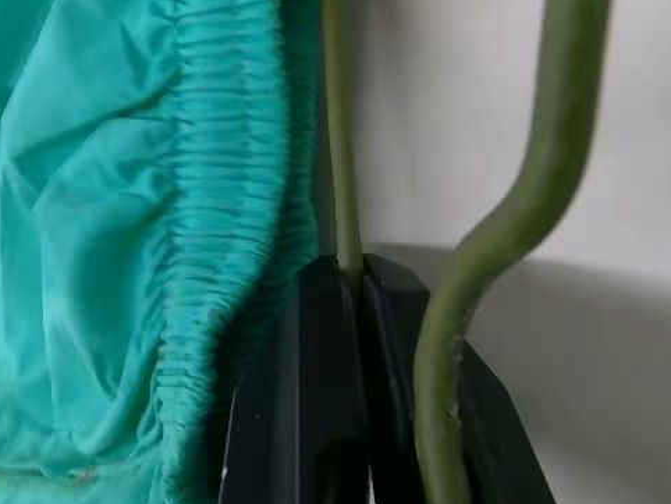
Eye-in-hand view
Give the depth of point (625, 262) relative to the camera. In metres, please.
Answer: 0.085 metres or so.
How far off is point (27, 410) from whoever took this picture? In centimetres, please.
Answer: About 12.9 centimetres from the camera.
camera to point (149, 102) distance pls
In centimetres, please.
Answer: Point (149, 102) sits about 9.6 centimetres away.
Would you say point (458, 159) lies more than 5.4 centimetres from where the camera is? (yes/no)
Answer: yes
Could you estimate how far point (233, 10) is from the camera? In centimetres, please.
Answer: Point (233, 10) sits about 8.6 centimetres away.
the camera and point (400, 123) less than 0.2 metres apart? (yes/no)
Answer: yes
